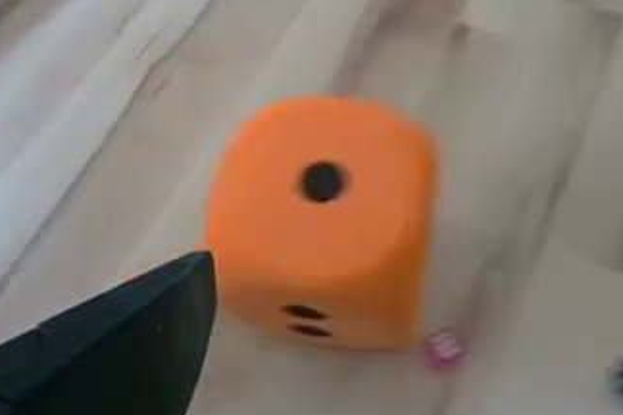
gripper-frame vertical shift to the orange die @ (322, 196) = Down 3.0 cm
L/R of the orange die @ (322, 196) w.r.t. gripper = Left
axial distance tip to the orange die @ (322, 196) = 10.5 cm
